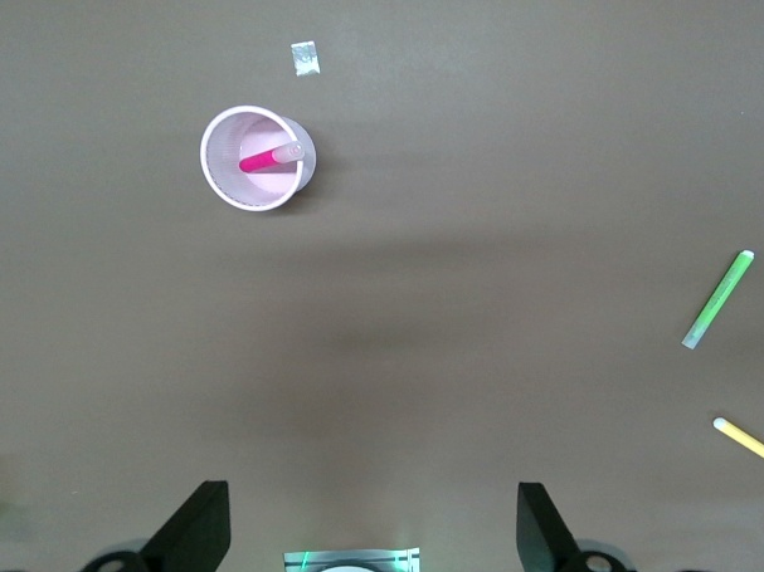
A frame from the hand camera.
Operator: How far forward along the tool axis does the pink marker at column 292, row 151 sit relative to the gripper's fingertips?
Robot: 267 millimeters
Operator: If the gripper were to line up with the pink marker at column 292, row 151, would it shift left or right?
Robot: left
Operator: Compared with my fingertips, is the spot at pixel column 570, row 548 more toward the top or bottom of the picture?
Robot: bottom
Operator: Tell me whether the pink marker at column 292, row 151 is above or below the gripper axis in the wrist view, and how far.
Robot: 173 millimeters up
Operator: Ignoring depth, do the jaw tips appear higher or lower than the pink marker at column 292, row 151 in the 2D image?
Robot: lower
